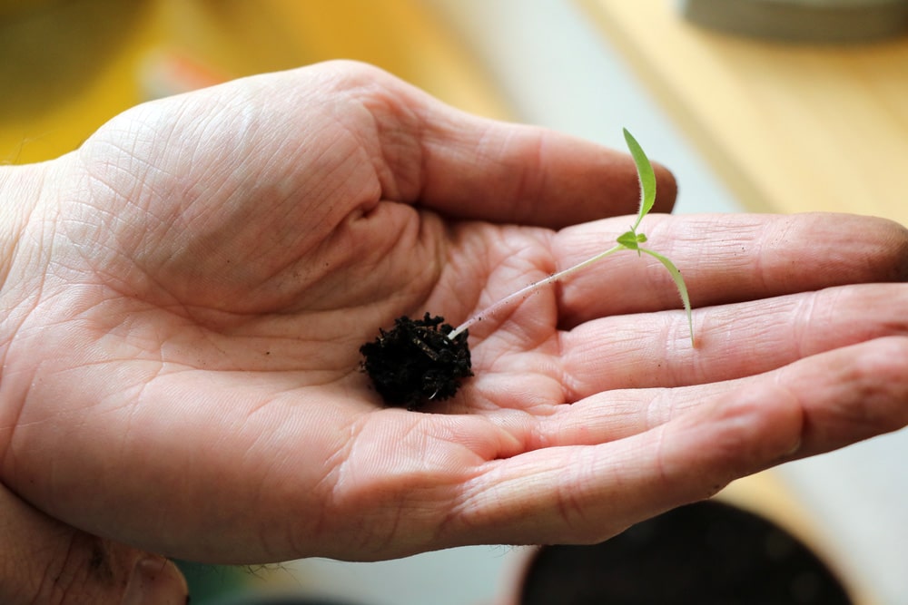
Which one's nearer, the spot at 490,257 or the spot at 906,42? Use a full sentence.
Between the spot at 490,257 and the spot at 906,42, the lens is nearest to the spot at 490,257.

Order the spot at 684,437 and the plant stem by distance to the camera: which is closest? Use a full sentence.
In the comparison between the spot at 684,437 and the plant stem, the closer to the camera is the spot at 684,437.

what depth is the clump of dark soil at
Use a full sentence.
From the look of it, the clump of dark soil is 10.2 inches from the camera.

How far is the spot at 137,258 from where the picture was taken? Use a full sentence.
The spot at 137,258 appears at a camera distance of 9.9 inches.

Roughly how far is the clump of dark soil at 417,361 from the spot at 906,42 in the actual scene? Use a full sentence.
As the crow flies, the clump of dark soil at 417,361 to the spot at 906,42 is 6.5 inches.

